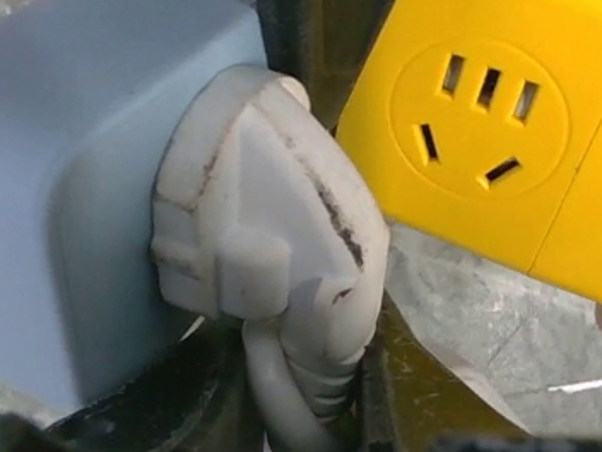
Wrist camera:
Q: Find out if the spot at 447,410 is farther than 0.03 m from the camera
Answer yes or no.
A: Yes
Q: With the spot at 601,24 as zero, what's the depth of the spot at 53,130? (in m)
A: -0.03 m
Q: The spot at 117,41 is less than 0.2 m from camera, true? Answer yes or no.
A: Yes
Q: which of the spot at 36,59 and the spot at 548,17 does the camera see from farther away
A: The spot at 548,17
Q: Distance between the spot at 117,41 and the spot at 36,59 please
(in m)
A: 0.01 m
